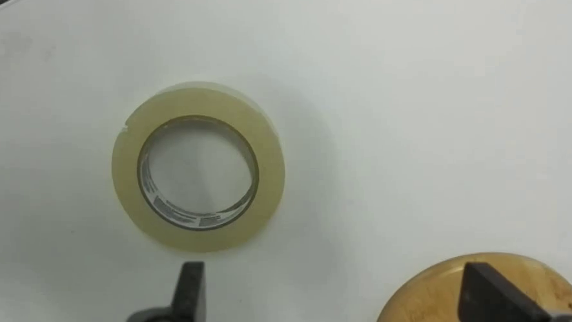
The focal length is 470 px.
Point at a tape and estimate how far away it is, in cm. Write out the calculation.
Pixel: (271, 171)
Edge pixels: (123, 127), (276, 210)
Size in the image = √((276 − 123)² + (210 − 127)²) = 174 px
Physical size ≈ 11.6 cm
Distance = focal length × physical size ÷ size in the image = 470 × 11.6 ÷ 174 = 31.3 cm
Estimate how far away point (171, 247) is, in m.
0.367
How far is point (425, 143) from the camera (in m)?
0.325
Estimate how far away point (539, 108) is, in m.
0.312
